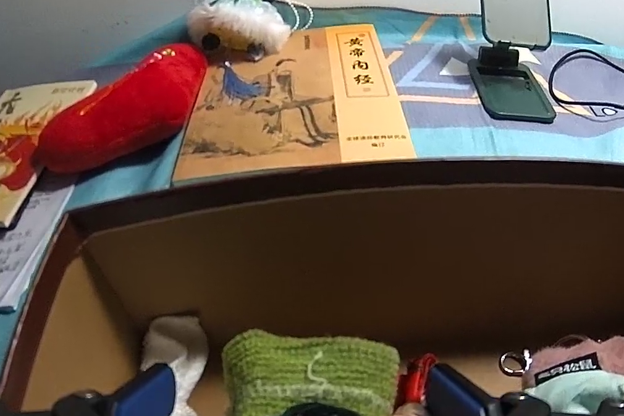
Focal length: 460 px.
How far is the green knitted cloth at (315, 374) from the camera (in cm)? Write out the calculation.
Physical size ≈ 5.8 cm
Opposite edges: (224, 378), (398, 372)
Size in pixels = sqrt((398 - 224)^2 + (378 - 372)^2) = 174 px
Depth = focal length * physical size / size in pixels = 460 * 5.8 / 174 = 15.3 cm
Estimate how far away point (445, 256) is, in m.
0.187
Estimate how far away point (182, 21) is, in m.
0.458
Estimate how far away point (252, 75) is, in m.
0.411
